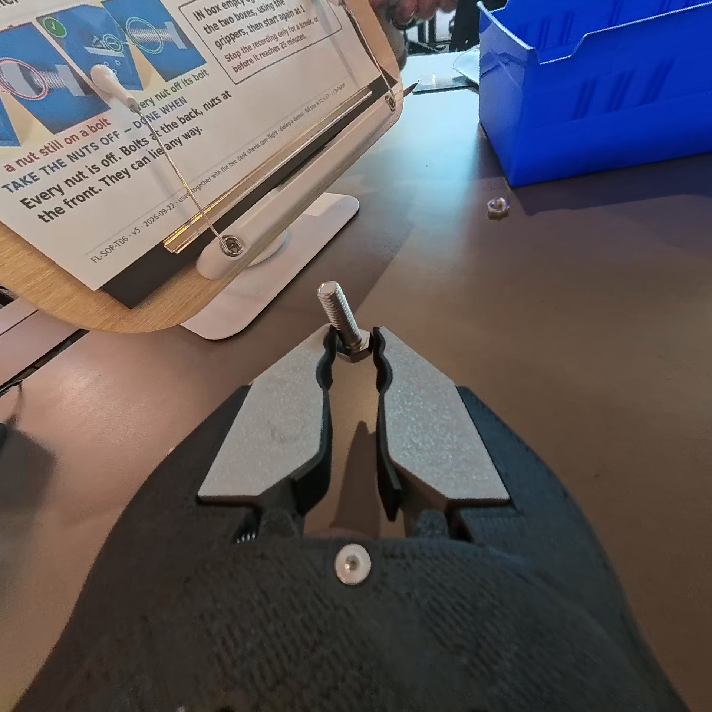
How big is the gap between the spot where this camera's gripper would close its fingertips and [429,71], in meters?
0.67

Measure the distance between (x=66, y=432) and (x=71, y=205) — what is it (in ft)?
0.62

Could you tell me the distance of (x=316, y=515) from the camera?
0.528 feet

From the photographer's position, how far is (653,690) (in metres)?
0.04

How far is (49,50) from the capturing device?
0.13 metres

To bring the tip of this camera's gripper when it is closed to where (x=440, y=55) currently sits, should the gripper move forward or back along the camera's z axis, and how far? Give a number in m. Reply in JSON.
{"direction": "forward", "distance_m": 0.448}

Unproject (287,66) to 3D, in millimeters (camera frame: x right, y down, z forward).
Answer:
(-46, -196, 202)

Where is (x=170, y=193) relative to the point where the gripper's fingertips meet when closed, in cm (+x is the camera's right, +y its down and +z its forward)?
(-9.8, -7.1, 0.5)

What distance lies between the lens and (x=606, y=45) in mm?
196

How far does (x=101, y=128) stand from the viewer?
0.14 meters

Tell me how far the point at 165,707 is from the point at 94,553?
7.91 inches

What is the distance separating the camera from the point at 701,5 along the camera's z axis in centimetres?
18.0

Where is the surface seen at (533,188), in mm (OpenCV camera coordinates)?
(170, -161, 286)

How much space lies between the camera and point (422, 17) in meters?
0.29

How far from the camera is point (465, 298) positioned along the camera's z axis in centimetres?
22.7

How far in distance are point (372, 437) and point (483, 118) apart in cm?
40.9

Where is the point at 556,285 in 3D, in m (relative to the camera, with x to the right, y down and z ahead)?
(0.144, -0.051, 0.215)

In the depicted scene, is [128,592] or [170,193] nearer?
[128,592]

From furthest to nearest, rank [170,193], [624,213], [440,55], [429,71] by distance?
[440,55] → [429,71] → [624,213] → [170,193]

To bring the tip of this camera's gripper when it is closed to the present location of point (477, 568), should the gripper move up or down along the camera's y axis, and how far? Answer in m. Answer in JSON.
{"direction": "down", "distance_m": 0.050}

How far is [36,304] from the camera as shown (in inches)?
5.07

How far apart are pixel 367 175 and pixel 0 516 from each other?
0.45 meters

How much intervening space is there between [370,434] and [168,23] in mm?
251

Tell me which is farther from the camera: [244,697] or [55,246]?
[55,246]

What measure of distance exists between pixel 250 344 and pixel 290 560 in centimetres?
21.5

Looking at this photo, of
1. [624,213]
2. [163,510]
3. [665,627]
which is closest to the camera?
[163,510]

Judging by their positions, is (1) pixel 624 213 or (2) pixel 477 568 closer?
(2) pixel 477 568
